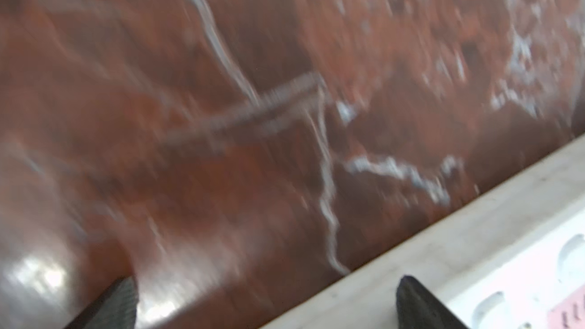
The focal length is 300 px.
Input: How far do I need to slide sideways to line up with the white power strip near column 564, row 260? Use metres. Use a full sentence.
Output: Laterally, the white power strip near column 564, row 260 lies away from the gripper tips by 0.114 metres to the right.
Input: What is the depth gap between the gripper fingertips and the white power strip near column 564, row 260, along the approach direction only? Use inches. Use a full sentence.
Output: The remaining forward travel before the fingers are even with the white power strip near column 564, row 260 is 0.7 inches.
